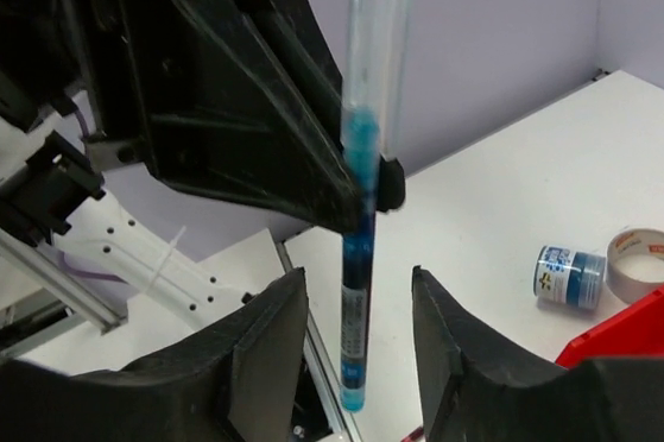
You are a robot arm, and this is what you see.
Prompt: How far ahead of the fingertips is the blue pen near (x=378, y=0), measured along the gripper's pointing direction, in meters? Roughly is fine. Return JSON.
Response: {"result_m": 0.02}

